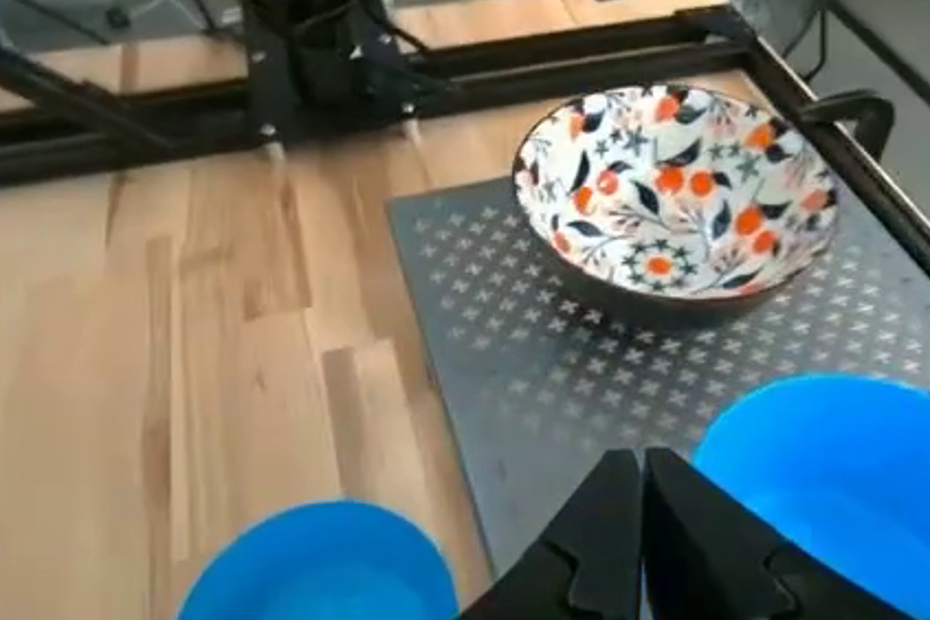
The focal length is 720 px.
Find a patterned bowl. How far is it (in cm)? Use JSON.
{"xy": [676, 187], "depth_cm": 32.0}
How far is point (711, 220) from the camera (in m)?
0.31
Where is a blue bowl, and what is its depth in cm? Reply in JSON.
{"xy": [333, 570], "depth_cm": 36.1}
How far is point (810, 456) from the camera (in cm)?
22.8
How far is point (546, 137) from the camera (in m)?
0.28
